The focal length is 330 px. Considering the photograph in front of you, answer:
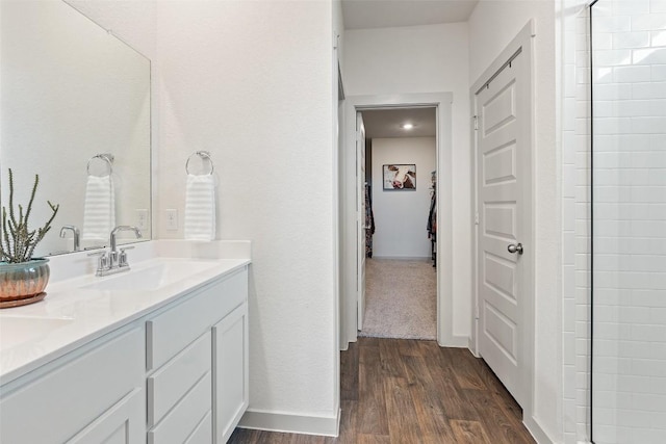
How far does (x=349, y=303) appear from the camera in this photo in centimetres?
276

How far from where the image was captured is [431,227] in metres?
6.39

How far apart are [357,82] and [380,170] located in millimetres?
4161

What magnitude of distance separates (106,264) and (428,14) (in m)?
2.83

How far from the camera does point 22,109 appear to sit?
1.12 meters

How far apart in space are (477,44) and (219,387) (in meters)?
2.84

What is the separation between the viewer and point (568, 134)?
143 cm

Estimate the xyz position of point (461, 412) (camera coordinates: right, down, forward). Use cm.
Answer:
(73, 108, 185)

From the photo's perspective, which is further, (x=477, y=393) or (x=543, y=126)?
(x=477, y=393)

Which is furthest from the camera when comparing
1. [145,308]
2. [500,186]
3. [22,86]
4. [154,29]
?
[500,186]

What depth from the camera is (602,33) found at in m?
1.39

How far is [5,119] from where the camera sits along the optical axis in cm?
107

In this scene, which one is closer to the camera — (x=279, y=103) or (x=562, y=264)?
(x=562, y=264)

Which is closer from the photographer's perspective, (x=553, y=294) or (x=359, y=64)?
(x=553, y=294)

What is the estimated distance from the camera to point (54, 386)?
2.04 feet

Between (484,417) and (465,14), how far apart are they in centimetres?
289

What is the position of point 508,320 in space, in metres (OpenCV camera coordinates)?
(1.07, 0.61, 2.01)

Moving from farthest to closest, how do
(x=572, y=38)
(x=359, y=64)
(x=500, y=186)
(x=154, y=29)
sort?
(x=359, y=64) > (x=500, y=186) > (x=154, y=29) > (x=572, y=38)

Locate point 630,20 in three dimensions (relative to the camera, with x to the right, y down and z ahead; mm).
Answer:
(1232, -837, 1359)

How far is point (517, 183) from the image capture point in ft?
6.04

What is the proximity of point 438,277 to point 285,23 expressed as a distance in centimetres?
219

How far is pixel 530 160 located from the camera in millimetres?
1676

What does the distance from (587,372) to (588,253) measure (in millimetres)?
519
